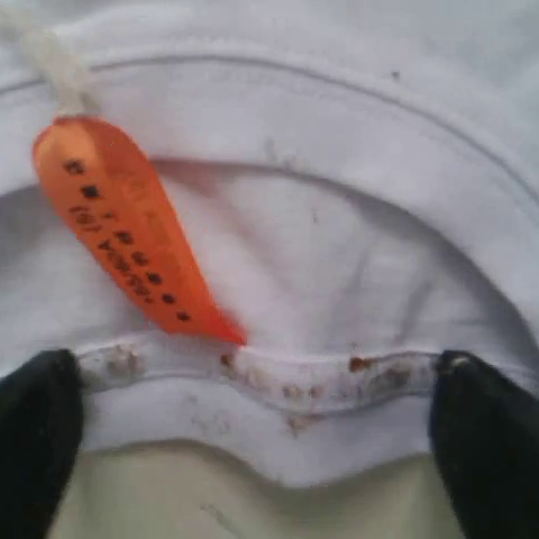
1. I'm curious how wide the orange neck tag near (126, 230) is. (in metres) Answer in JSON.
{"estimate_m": 0.016}
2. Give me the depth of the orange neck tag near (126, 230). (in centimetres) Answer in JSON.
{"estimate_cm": 9.5}
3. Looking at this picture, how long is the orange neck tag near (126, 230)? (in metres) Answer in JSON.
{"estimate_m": 0.050}
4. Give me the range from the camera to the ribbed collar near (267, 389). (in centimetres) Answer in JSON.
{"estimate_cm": 11.6}
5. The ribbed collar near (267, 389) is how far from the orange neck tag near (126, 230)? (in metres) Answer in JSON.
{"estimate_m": 0.046}
